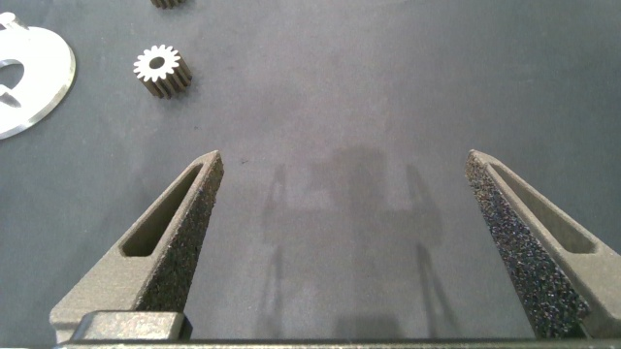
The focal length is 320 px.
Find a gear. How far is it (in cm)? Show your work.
Location: (162, 72)
Endpoints: (147, 49), (176, 92)
Apparent size = sqrt((176 - 147)^2 + (92 - 49)^2) = 52 px
Real size: about 4.5 cm
Distance = focal length * real size / apparent size = 320 * 4.5 / 52 = 27.7 cm
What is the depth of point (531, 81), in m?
0.272
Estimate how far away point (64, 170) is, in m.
0.272
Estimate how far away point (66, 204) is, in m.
0.258
